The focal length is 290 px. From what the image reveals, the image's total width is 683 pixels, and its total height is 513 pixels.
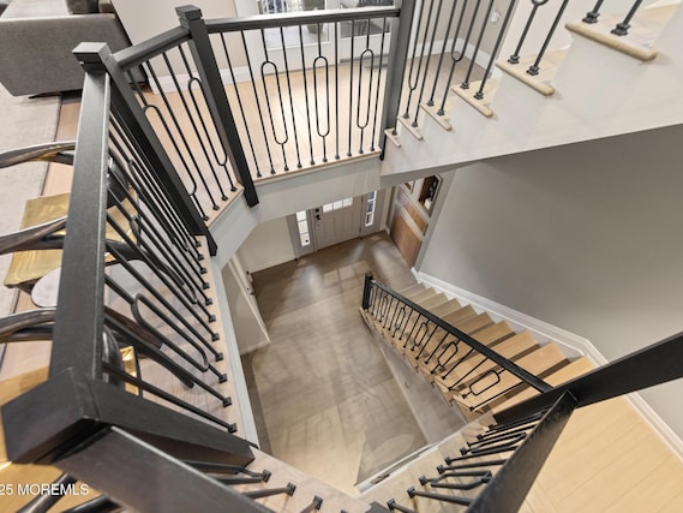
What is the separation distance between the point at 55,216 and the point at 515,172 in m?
3.13

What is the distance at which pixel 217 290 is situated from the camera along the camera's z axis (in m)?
1.73

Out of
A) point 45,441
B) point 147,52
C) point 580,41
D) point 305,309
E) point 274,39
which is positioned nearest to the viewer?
point 45,441

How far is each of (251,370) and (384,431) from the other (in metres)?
1.78

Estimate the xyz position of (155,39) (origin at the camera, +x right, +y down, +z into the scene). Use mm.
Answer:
(-751, -881, 1225)

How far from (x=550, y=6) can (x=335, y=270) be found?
3971mm

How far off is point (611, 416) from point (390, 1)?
15.5 feet

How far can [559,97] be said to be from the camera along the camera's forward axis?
43.4 inches

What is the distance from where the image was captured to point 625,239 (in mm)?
1749

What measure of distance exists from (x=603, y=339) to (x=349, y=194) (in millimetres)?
2177

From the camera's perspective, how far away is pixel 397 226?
5293 mm

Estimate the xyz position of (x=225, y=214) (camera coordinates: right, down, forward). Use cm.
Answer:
(-79, -29, 204)

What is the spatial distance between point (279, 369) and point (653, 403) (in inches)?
136

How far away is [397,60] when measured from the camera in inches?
71.3

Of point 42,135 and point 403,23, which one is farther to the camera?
point 42,135

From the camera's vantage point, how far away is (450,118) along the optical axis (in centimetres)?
173

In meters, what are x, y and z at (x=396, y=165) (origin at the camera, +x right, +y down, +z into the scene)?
(0.45, -0.73, 2.34)

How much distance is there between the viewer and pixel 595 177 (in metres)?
1.87

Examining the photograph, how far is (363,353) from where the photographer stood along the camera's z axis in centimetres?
395

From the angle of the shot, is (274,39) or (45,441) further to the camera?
(274,39)

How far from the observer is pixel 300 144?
2.50 m

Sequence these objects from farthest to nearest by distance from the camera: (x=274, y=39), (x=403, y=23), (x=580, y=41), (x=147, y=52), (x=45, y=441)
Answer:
(x=274, y=39), (x=403, y=23), (x=147, y=52), (x=580, y=41), (x=45, y=441)

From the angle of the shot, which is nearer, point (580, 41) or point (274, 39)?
point (580, 41)
